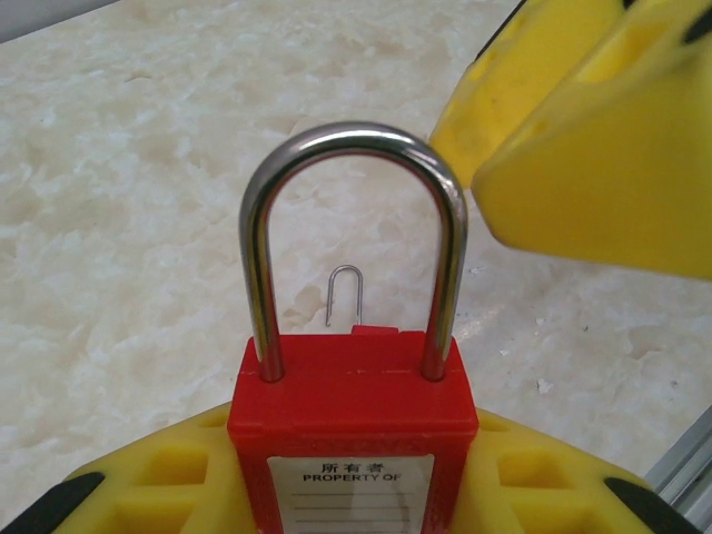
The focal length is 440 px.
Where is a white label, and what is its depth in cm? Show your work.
Position in the image: (327, 495)
Edges: (278, 496), (428, 494)
Size in pixels = √((428 − 278)² + (496 − 494)²) = 150 px
Physical size ≈ 2.5 cm
Distance from the camera = focal length × physical size ÷ size in pixels = 440 × 2.5 ÷ 150 = 7.3 cm
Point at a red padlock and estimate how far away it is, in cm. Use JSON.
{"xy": [352, 439], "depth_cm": 6.6}
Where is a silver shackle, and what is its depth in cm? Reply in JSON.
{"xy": [319, 144], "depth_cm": 5.1}
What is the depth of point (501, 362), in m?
0.379
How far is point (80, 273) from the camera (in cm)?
37.7
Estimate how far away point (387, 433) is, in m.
0.065
